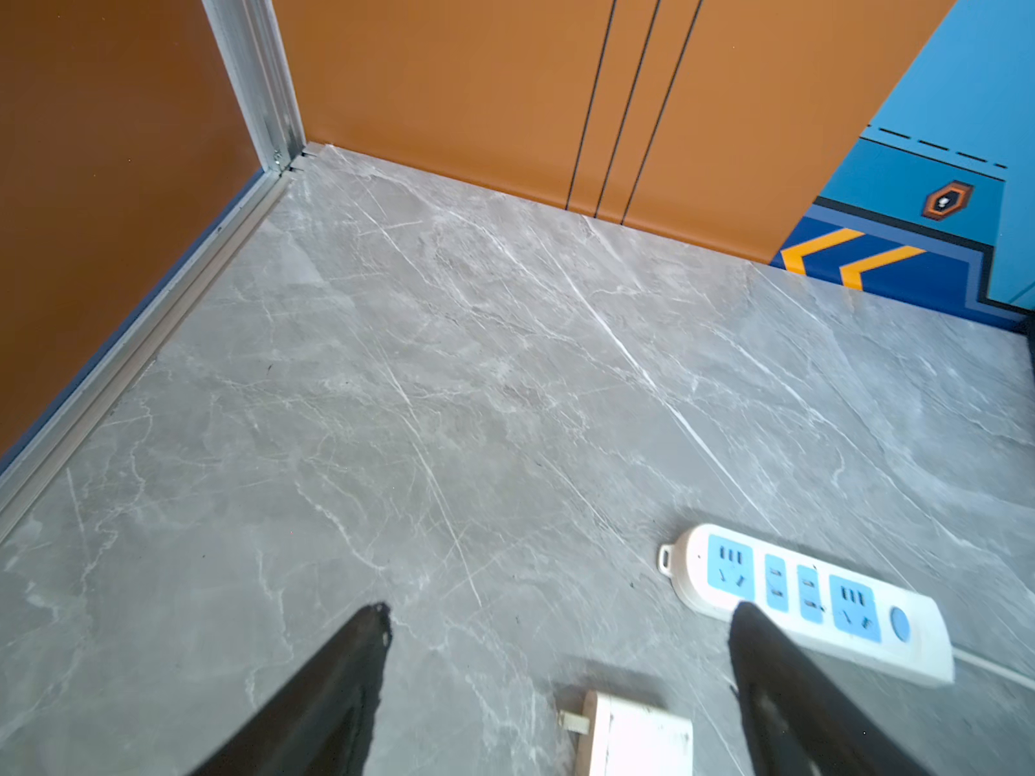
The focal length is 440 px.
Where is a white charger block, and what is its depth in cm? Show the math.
Position in the image: (636, 742)
Edges: (579, 733), (692, 733)
Size in the image = 692 - 579 = 113 px
Actual size ~ 6.2 cm
Depth = focal length * actual size / size in the image = 440 * 6.2 / 113 = 24.1 cm
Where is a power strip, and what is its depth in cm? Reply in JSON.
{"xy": [847, 615], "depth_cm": 29.1}
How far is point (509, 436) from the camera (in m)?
0.34
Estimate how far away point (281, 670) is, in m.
0.24
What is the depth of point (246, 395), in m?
0.32
